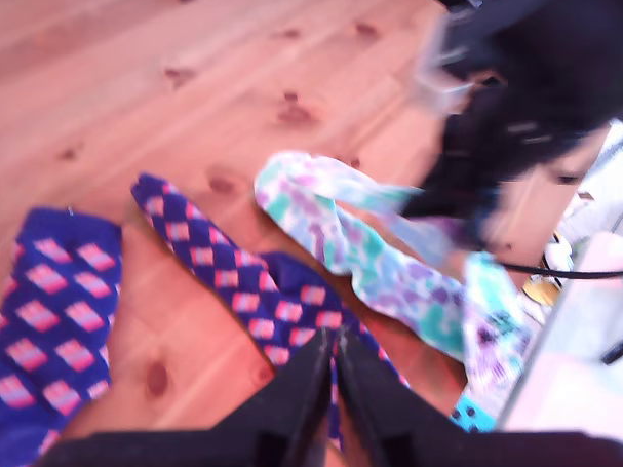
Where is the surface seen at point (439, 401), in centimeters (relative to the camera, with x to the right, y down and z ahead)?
(11.1, 14.6, 40.0)

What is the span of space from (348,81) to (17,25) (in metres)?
0.362

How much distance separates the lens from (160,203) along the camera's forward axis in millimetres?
384

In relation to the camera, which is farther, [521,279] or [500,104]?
[521,279]

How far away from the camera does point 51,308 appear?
321 millimetres

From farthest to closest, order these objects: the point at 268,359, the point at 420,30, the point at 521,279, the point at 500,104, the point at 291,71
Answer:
the point at 420,30, the point at 291,71, the point at 521,279, the point at 268,359, the point at 500,104

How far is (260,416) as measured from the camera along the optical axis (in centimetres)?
8.4

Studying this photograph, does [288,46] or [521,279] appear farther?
[288,46]

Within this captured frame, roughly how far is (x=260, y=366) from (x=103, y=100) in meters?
0.307

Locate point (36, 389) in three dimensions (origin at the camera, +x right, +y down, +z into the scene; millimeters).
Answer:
(-179, 101, 304)

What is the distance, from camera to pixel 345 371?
0.105 m

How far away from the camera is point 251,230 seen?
1.437 feet

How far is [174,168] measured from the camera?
1.481 ft

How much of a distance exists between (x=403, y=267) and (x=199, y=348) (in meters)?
0.199

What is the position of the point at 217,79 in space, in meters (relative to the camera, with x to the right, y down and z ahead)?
(-0.104, -0.170, 0.520)

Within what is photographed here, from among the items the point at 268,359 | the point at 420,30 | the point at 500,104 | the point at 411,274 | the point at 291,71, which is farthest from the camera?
the point at 420,30

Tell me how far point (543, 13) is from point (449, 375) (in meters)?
0.304

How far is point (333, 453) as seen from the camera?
0.359 m

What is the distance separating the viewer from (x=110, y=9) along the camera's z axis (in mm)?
533

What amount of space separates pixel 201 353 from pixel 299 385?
11.72 inches

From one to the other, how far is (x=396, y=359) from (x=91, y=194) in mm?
308

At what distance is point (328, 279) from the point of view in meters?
0.432

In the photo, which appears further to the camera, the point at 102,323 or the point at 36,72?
the point at 36,72
